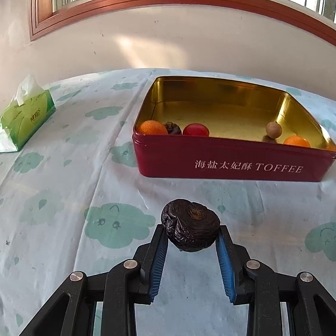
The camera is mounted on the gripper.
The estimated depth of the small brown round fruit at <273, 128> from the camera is 22.0 centimeters.
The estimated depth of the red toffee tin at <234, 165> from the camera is 16.7 centimeters.
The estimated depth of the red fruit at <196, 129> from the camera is 20.1 centimeters.
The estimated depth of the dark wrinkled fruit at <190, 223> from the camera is 10.2 centimeters.
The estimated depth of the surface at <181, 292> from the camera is 10.9 centimeters.
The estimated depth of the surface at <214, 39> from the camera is 47.0 centimeters.
